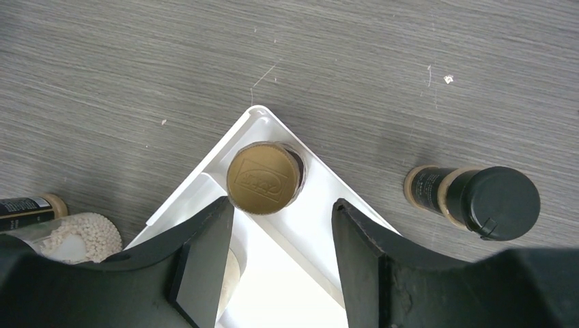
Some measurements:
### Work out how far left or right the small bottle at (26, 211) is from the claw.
left: 21.1 centimeters

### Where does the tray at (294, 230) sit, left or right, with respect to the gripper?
right

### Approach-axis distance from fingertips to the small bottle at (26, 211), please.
4.6 centimeters

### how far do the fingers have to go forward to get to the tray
4.7 centimeters

